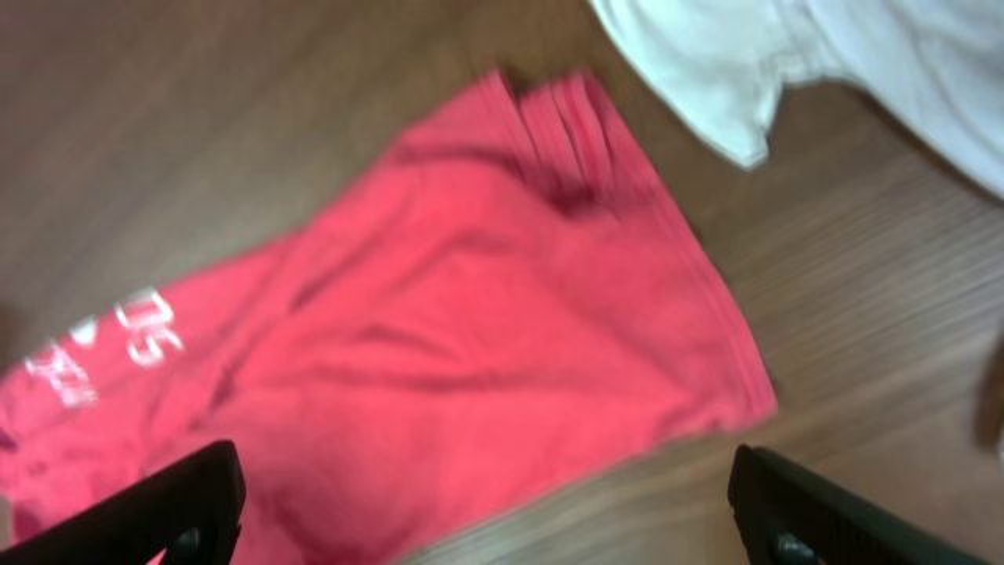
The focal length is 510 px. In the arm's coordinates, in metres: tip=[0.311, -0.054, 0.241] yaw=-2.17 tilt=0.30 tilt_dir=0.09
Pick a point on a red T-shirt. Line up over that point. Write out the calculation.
Red T-shirt: at (476, 338)
Spot straight below the gripper: (573, 260)
Error right in the image ≈ -0.067 m
Error up in the image ≈ -0.059 m
Image right, in the arm's axes = (cos(yaw), sin(yaw)) = (cos(-2.17), sin(-2.17)) = (-0.564, -0.826)
Image up, in the arm's axes = (-sin(yaw), cos(yaw)) = (0.826, -0.564)
Move = error right * image right + error up * image up = -0.067 * (-0.564, -0.826) + (-0.059) * (0.826, -0.564) = (-0.011, 0.089) m
New position = tip + move = (0.311, -0.054) + (-0.011, 0.089) = (0.300, 0.035) m
Length of the move = sqrt((-0.011)^2 + 0.089^2) = 0.090 m
Lined up already (within 0.02 m)? 0.090 >= 0.02, so no
